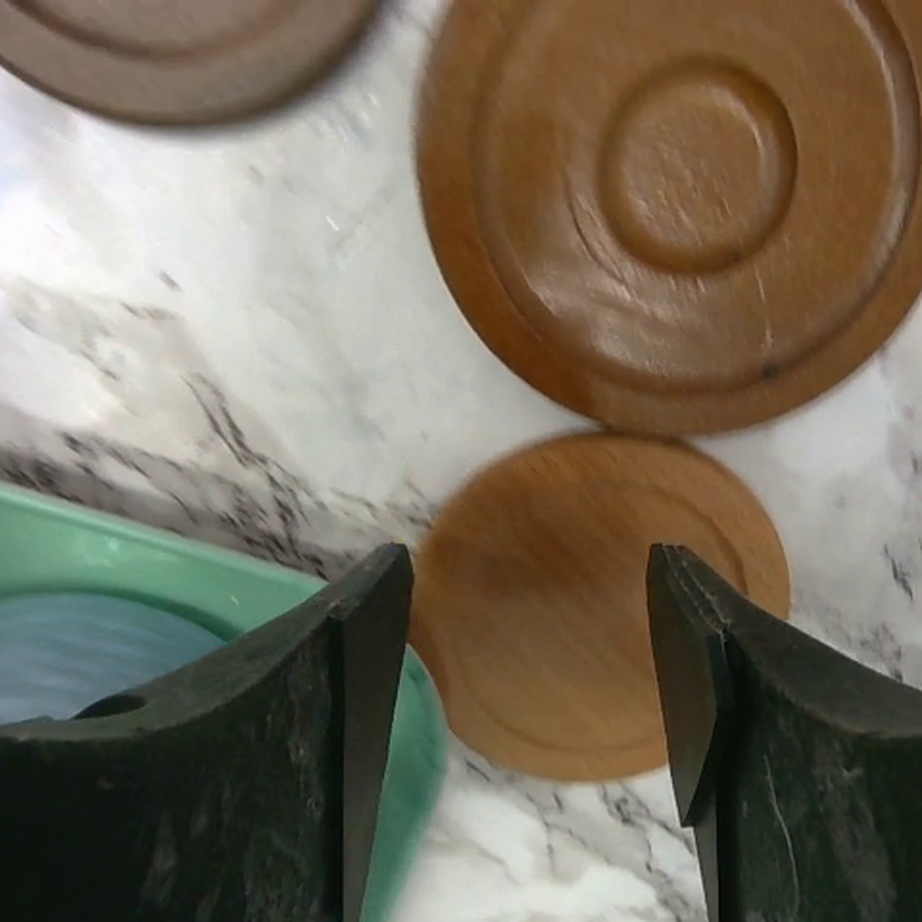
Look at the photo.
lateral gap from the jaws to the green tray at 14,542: left 11.1 cm
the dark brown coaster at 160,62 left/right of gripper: left
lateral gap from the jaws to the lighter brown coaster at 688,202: right 3.3 cm
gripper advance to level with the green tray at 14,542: 1.0 cm
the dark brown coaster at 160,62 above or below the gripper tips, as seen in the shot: above
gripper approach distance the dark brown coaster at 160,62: 6.1 cm
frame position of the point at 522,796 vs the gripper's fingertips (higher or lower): lower
